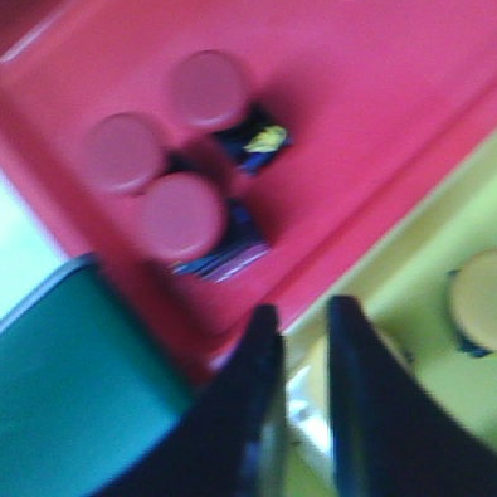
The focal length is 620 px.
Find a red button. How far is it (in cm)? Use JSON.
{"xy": [184, 214], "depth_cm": 25.3}
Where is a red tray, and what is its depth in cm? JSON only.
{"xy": [394, 22], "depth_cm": 34.3}
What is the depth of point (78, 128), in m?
0.360
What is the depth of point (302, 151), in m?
0.333
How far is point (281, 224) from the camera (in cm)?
32.5
